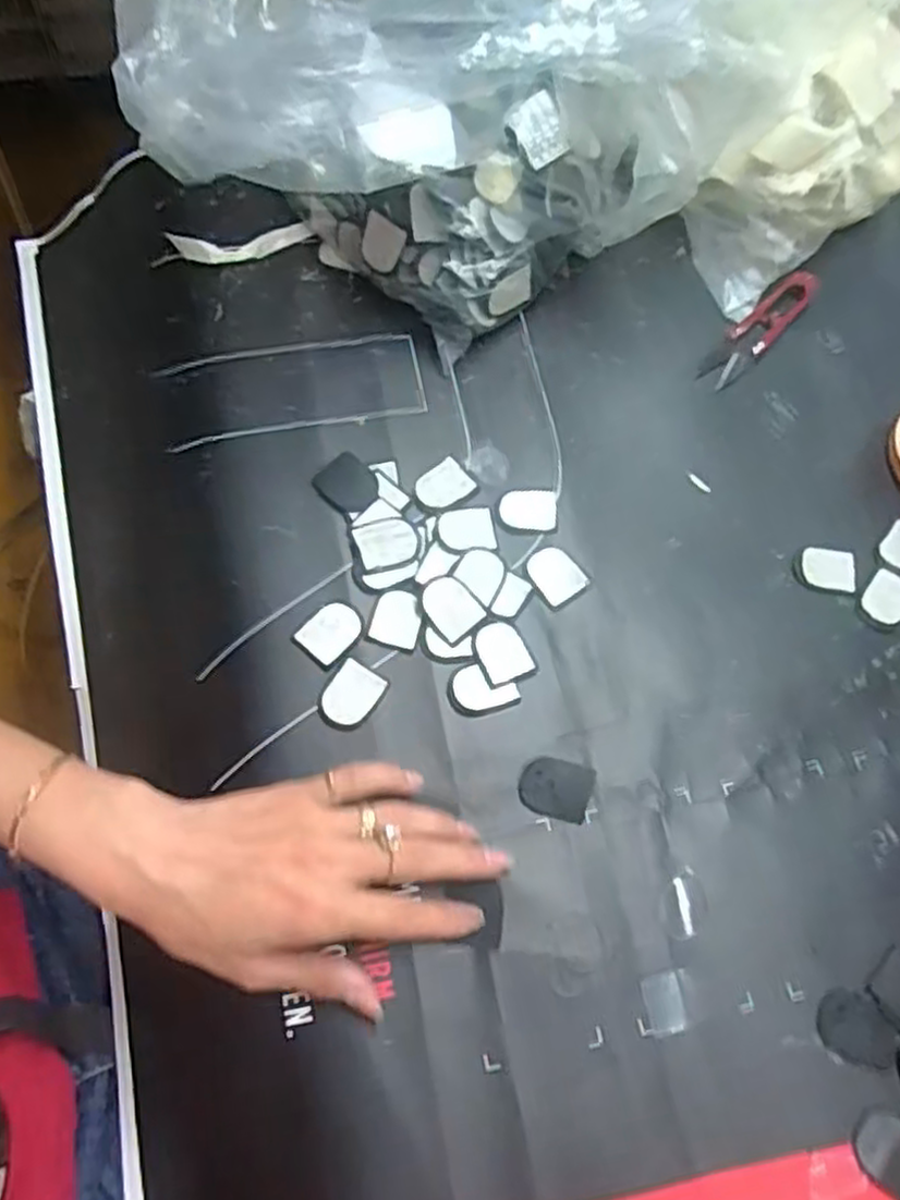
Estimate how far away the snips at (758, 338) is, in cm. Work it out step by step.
Endpoints: (806, 271), (699, 379)
True size ≈ 9.1 cm
Size in the image = sqrt((806 - 699)^2 + (379 - 271)^2) = 152 px
Focal length ≈ 830 px
Distance from the camera = focal length * true size / size in the image = 830 * 9.1 / 152 = 49.7 cm
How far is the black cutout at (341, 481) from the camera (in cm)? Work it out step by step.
Endpoints: (327, 464), (368, 508)
True size ≈ 3.3 cm
Size in the image = sqrt((368 - 327)^2 + (508 - 464)^2) = 60 px
Distance from the camera = focal length * true size / size in the image = 830 * 3.3 / 60 = 45.6 cm
